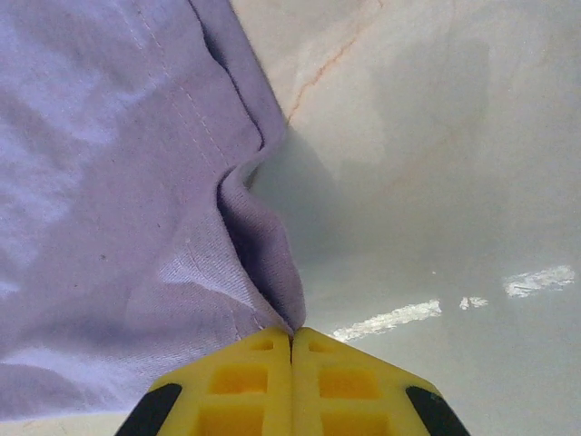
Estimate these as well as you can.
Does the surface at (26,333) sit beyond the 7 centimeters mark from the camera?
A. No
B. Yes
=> B.
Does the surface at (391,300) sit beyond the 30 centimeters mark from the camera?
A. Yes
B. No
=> B.
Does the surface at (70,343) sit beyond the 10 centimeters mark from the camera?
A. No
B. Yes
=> B.
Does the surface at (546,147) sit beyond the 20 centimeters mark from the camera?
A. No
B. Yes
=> A.
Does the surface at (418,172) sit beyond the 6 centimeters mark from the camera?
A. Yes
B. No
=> A.
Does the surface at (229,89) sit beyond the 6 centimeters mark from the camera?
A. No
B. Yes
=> B.
